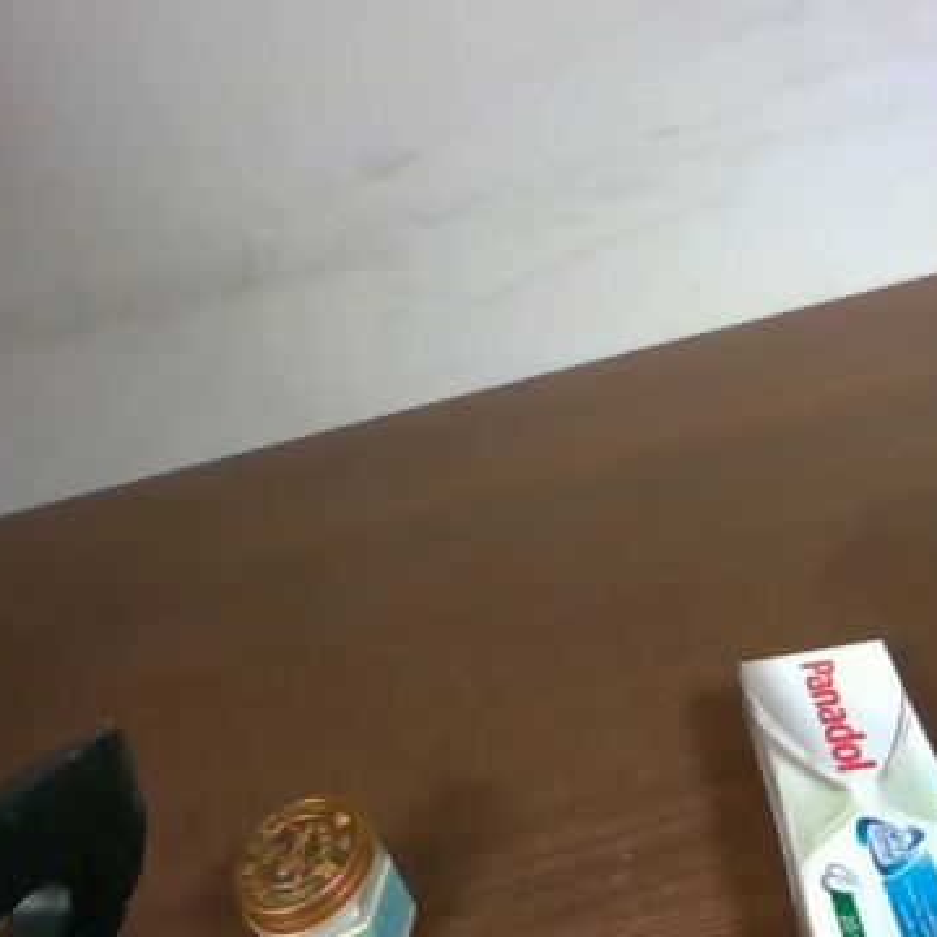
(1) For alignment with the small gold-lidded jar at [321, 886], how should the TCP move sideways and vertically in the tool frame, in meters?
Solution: Slide 0.064 m to the left and 0.131 m down.
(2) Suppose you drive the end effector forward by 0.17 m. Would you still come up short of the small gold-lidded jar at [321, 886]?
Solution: nope
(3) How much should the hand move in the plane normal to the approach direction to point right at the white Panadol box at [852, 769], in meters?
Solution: The alignment correction needed for the white Panadol box at [852, 769] in the gripper's own frame is 0.088 m to the right and 0.117 m down.
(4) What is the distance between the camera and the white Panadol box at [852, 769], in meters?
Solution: About 0.250 m from the camera.
